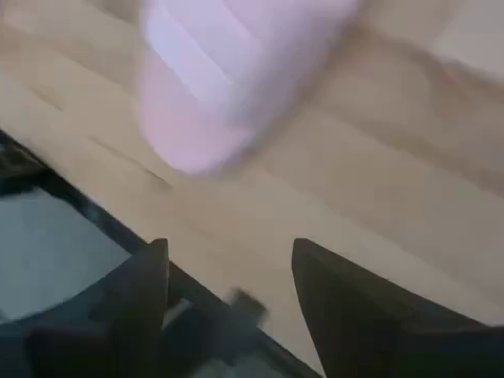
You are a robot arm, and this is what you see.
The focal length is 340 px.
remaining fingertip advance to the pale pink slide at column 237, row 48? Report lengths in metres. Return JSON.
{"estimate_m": 0.080}
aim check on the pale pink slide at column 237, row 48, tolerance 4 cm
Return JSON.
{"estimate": false}
